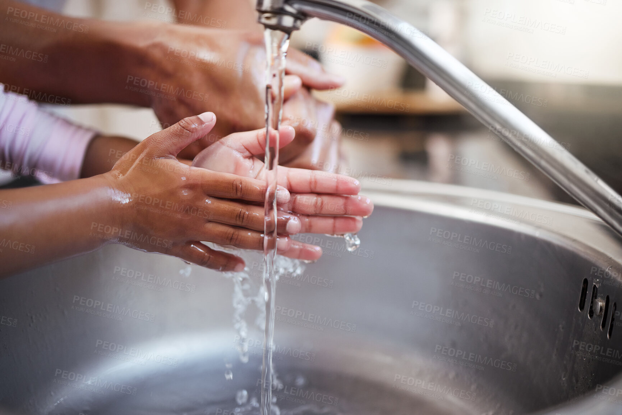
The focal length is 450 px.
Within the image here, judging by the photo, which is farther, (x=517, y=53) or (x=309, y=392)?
(x=517, y=53)

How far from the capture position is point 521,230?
483 mm

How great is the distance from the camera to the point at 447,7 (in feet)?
7.12

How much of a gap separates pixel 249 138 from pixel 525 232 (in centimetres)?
31

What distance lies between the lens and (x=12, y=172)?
1.80 ft

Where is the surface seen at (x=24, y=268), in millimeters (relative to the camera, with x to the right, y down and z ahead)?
(-234, 50, 366)

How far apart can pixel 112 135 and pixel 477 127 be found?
1.99m

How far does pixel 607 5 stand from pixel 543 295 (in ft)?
3.73

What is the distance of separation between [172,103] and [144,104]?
0.06m

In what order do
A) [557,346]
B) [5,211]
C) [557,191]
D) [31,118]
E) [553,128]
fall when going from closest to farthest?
[5,211]
[557,346]
[31,118]
[557,191]
[553,128]

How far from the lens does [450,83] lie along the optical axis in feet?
0.98

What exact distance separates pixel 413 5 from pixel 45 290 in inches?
89.7

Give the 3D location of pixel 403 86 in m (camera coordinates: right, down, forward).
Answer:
(0.45, -0.59, 2.19)

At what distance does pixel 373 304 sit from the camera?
1.89 ft

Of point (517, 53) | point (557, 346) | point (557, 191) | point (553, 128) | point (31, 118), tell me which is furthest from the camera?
point (517, 53)

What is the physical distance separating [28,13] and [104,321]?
1.17 feet

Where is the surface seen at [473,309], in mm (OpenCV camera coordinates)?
(186, 117, 512)

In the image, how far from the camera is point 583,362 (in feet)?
1.26

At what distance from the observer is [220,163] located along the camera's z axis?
0.43 meters

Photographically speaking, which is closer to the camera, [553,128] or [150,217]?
[150,217]

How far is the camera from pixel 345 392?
497 millimetres

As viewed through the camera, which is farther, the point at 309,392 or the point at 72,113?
the point at 72,113

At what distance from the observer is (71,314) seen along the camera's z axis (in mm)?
482
